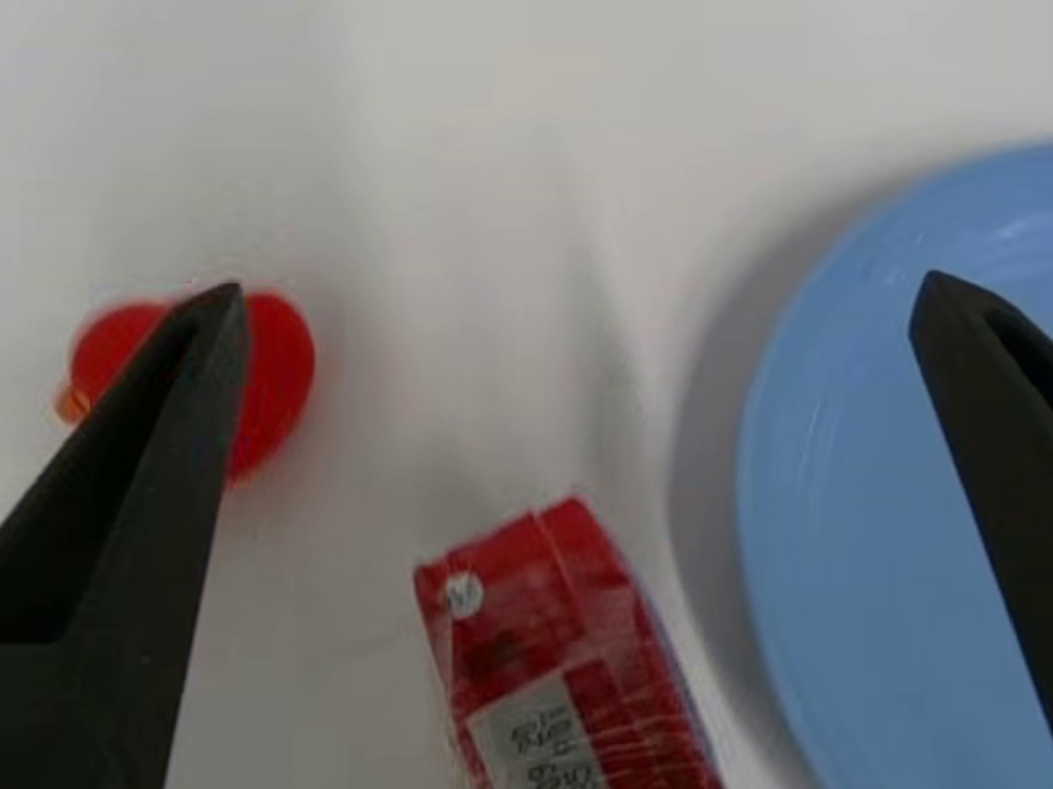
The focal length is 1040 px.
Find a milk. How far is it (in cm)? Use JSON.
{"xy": [580, 709], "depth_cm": 12.6}
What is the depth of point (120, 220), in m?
0.276
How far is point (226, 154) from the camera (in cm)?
28.8
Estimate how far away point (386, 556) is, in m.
0.229
